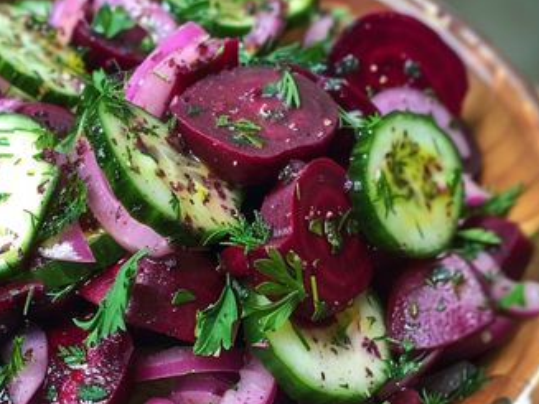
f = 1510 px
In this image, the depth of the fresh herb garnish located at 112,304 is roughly forty centimetres.
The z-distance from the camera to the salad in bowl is forty-one centimetres.
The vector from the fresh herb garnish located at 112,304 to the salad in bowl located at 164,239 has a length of two centimetres.
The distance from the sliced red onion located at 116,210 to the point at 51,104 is seven centimetres.
